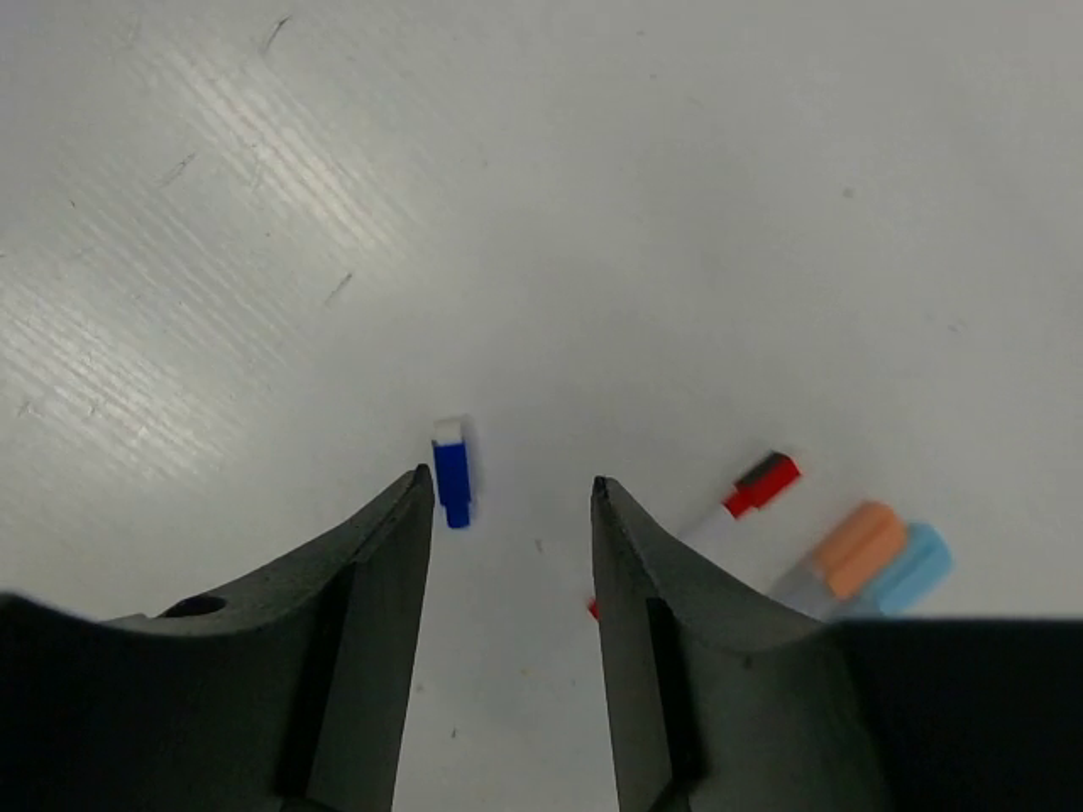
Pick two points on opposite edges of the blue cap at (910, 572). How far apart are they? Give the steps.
Real size ≈ 2.2 cm
Opposite edges: (893, 561), (932, 588)
Size in pixels = √((932 − 893)² + (588 − 561)²) = 47 px
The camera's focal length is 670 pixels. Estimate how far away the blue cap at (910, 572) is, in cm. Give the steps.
Distance = focal length × real size / size in pixels = 670 × 2.2 / 47 = 31.4 cm
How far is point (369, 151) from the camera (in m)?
0.234
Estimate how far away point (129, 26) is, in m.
0.213
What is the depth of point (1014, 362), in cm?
30.6
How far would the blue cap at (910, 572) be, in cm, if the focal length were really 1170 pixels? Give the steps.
Distance = focal length × real size / size in pixels = 1170 × 2.2 / 47 = 54.8 cm
